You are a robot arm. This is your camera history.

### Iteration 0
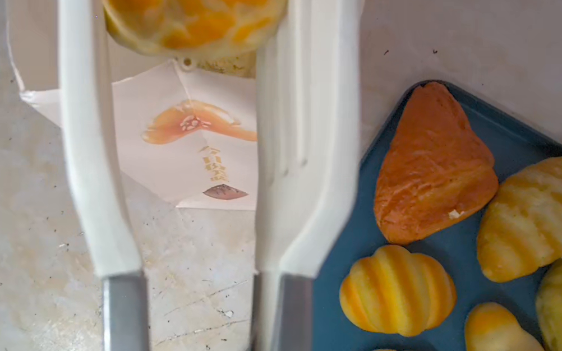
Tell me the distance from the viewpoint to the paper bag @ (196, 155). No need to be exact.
21 cm


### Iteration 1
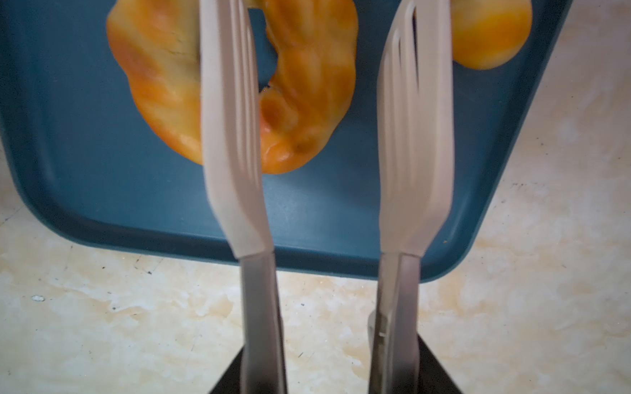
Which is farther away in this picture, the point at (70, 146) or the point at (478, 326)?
The point at (478, 326)

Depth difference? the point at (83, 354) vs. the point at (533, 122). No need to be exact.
6 cm


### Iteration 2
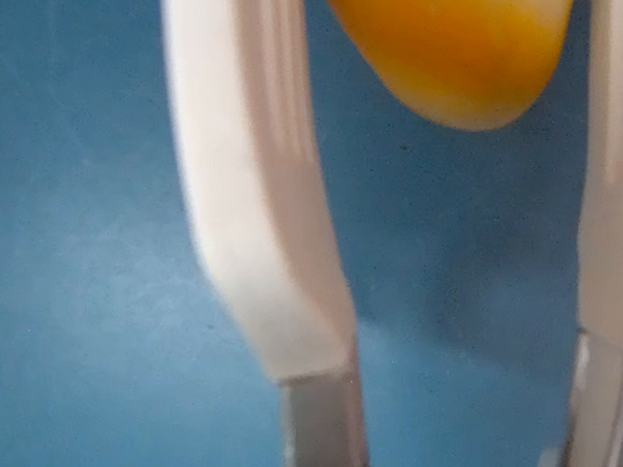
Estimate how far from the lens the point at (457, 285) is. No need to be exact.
12 cm

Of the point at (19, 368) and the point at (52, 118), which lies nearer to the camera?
The point at (52, 118)

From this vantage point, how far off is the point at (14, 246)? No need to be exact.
13 cm

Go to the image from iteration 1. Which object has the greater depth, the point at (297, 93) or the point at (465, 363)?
The point at (465, 363)

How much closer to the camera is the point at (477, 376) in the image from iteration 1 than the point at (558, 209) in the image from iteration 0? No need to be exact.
14 cm

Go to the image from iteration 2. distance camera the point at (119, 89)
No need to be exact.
12 cm

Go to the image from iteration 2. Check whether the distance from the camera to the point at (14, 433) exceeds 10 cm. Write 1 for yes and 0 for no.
1

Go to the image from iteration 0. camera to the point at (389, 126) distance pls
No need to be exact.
41 cm

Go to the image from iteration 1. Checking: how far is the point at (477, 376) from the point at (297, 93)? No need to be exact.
28 cm

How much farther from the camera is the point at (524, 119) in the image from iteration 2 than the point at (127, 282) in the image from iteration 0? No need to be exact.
5 cm

